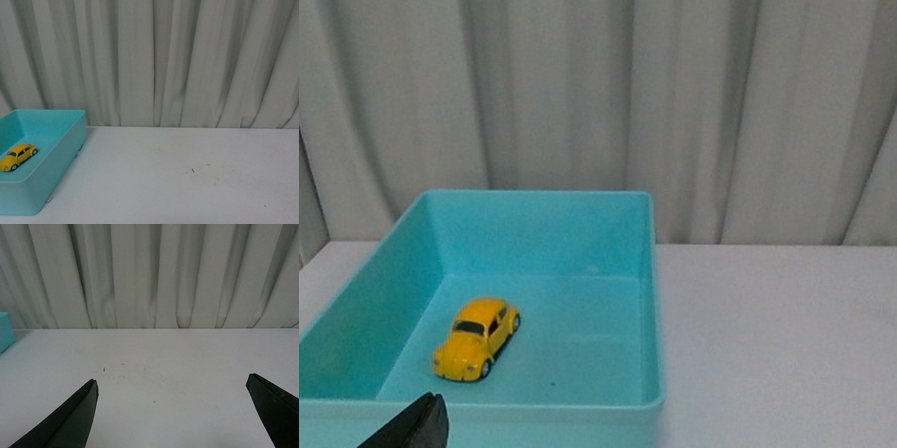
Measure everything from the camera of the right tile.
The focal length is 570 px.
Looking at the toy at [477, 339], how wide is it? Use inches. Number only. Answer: 1.7
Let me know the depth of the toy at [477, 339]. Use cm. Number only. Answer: 47.2
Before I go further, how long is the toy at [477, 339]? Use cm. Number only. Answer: 8.2
